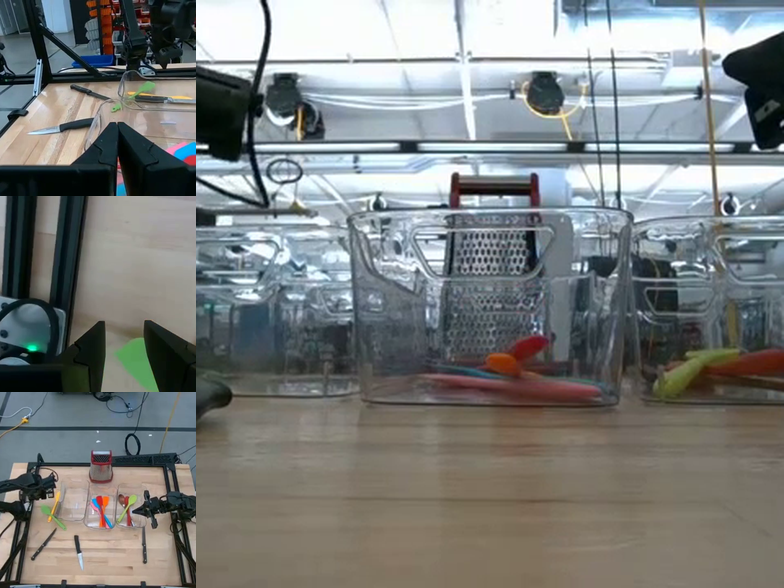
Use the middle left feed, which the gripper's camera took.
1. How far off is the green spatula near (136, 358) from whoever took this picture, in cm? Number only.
16.9
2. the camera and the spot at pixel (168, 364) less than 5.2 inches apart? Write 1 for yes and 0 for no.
1
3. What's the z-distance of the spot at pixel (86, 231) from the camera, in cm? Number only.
17.3
